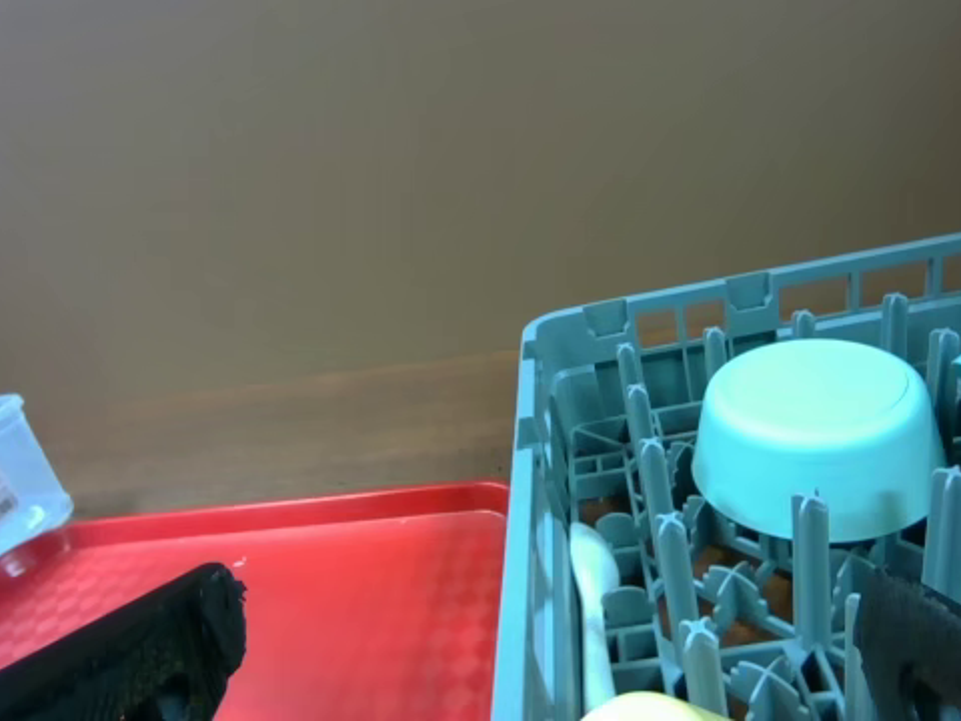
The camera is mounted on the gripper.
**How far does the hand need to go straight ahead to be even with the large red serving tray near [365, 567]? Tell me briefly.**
0.233 m more.

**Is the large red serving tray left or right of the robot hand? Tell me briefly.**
Left.

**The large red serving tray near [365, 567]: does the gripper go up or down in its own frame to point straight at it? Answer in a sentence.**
It's down.

